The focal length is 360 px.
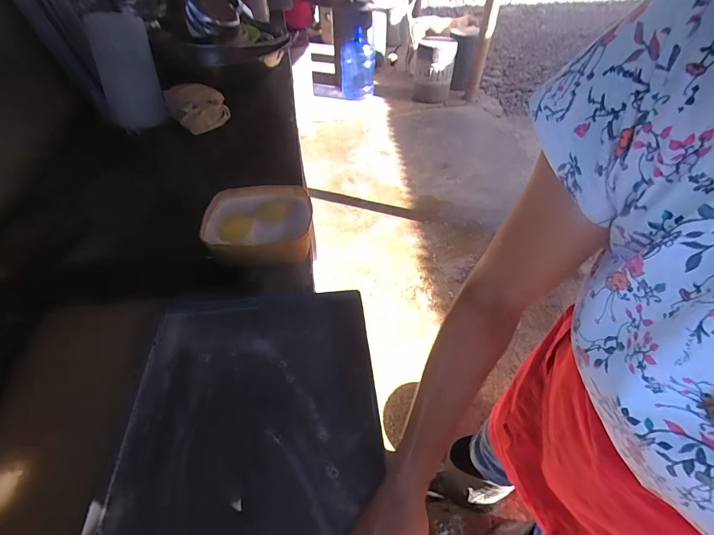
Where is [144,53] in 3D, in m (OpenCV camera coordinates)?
(-0.589, -0.593, 0.989)

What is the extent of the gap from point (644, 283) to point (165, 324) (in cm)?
62.1

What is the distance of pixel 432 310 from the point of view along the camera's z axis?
1543 mm

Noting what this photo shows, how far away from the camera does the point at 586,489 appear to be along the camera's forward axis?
1.282 ft

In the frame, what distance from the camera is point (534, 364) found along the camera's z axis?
53.5 cm

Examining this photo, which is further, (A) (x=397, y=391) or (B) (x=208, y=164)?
(A) (x=397, y=391)

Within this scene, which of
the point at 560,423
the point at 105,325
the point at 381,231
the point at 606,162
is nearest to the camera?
the point at 606,162

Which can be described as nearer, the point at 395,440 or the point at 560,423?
the point at 560,423

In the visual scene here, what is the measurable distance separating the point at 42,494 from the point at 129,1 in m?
1.522

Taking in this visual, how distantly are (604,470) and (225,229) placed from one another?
2.151 ft

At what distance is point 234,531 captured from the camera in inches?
16.21

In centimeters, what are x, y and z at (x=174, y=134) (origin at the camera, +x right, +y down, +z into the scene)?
(-58.4, -42.6, 114.6)

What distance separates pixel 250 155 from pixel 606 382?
1.191 m

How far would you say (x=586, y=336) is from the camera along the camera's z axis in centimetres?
25.0

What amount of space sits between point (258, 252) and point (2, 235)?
1.584 feet

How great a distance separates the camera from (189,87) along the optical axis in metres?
1.032

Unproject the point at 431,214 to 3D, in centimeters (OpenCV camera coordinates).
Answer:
(41.4, -29.5, 199.6)

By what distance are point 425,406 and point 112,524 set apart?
0.386 metres

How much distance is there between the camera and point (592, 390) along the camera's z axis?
0.846 feet

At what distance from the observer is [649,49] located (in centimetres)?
16.5

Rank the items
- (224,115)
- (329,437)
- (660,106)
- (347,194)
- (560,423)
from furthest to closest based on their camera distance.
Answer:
1. (347,194)
2. (224,115)
3. (329,437)
4. (560,423)
5. (660,106)

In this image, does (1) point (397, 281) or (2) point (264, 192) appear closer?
(2) point (264, 192)

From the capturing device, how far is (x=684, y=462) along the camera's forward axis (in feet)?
0.612
